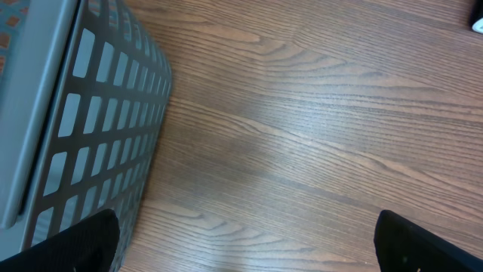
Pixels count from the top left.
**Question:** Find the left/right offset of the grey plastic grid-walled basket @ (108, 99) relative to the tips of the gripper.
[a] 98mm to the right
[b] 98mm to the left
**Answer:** [b] 98mm to the left

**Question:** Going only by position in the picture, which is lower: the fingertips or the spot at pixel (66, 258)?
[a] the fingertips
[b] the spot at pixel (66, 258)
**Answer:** [b] the spot at pixel (66, 258)

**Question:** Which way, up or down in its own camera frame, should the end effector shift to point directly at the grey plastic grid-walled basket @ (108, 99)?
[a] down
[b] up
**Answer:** [b] up

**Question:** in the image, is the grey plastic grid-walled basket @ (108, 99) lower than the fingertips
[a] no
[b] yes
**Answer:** [a] no

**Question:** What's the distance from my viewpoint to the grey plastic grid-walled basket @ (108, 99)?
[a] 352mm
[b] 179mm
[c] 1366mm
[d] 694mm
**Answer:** [b] 179mm

